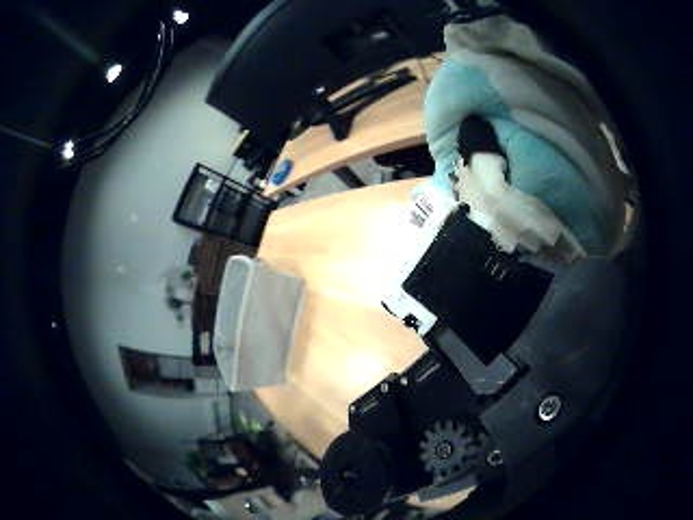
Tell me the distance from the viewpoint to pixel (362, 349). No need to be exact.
12 in

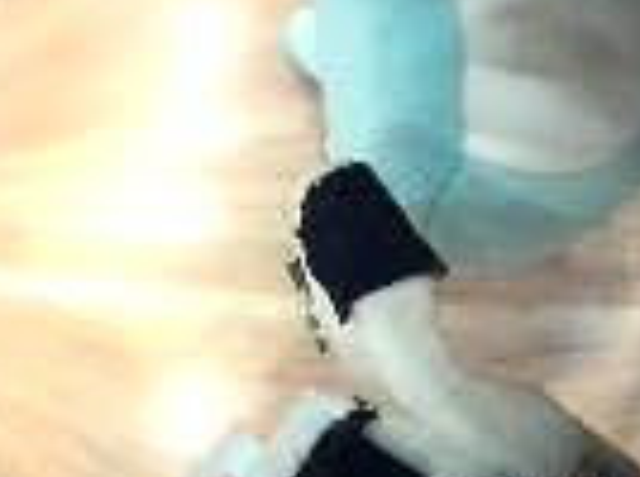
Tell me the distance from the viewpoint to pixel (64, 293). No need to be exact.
6 in

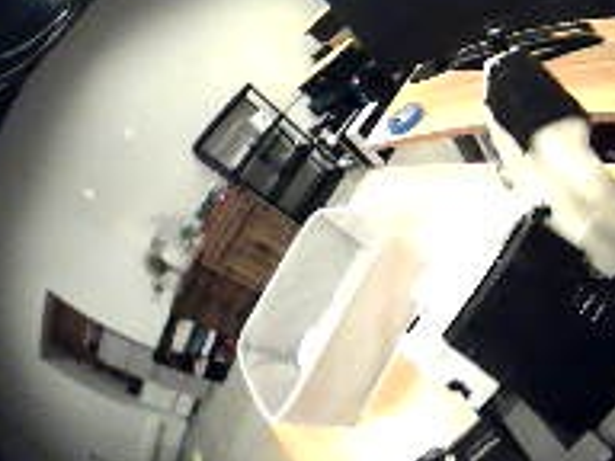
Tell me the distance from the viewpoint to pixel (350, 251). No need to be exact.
22 in

